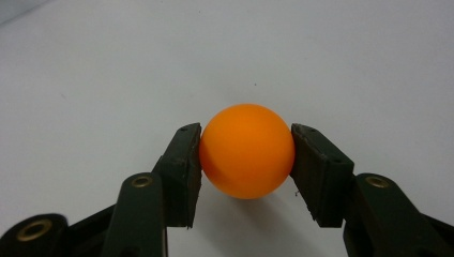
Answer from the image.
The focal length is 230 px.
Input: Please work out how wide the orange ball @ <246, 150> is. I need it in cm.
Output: 3.5
